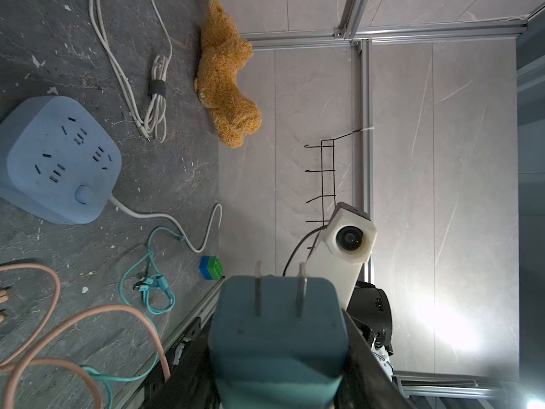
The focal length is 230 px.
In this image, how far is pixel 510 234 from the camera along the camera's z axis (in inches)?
26.42

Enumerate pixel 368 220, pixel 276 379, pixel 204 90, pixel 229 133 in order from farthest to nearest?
1. pixel 229 133
2. pixel 204 90
3. pixel 368 220
4. pixel 276 379

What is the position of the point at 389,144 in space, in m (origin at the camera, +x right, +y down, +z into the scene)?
(0.368, -0.177, 0.707)

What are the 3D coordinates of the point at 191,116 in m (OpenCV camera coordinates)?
(-0.187, -0.194, 0.535)

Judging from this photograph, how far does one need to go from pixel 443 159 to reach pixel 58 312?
89.8cm

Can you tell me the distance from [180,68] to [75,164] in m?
0.344

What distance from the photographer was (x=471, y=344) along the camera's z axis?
69.7cm

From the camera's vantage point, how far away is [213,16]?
52.4cm

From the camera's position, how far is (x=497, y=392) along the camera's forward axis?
2.214 ft

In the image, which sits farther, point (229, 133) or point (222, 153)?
point (222, 153)

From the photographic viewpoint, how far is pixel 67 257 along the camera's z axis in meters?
0.252

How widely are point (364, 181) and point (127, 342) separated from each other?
65.8 centimetres

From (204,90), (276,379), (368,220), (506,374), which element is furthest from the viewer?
(506,374)

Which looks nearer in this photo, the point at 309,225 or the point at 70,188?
the point at 70,188

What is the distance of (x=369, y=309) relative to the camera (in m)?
0.251

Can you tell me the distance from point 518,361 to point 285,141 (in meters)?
0.937

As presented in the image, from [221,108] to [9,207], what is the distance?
413 millimetres

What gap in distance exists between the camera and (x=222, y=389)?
7.5cm

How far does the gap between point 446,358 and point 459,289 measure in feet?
0.665

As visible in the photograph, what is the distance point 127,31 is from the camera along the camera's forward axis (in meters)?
0.328

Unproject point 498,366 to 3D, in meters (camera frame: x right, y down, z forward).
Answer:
(0.677, 0.454, 0.690)

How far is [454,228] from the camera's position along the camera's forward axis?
2.269 feet

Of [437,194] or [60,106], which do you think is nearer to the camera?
[60,106]
